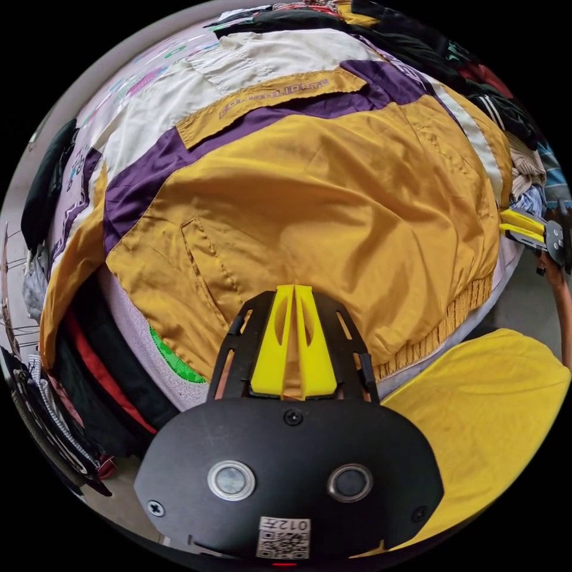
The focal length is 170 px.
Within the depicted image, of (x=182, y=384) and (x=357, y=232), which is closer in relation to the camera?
(x=357, y=232)

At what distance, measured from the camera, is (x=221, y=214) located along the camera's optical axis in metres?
0.180

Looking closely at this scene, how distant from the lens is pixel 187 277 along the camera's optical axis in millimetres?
202

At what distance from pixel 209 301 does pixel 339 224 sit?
0.589 feet

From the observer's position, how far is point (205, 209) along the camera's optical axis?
17.7cm

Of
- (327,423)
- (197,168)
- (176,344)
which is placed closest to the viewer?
(327,423)

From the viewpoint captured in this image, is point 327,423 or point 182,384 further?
point 182,384

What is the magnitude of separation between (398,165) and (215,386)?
28.6 cm

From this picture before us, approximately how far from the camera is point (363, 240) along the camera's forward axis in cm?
16.2

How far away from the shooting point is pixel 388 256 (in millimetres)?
170

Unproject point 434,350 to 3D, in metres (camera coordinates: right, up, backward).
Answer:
(0.238, -0.096, -0.200)

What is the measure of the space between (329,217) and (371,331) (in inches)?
5.21

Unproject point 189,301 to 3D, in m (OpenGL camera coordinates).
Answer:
(-0.137, -0.015, -0.207)

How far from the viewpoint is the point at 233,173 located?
0.492 feet

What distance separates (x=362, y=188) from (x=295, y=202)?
82 millimetres

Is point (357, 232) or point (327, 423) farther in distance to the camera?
point (357, 232)

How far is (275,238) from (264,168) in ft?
0.262

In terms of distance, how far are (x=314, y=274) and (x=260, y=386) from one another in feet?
0.450

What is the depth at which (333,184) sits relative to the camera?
155mm

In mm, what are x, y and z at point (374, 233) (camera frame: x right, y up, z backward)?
(94, 63, -164)

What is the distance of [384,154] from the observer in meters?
0.148

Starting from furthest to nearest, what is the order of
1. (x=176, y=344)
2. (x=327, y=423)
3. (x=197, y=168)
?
1. (x=176, y=344)
2. (x=197, y=168)
3. (x=327, y=423)

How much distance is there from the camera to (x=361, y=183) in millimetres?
160
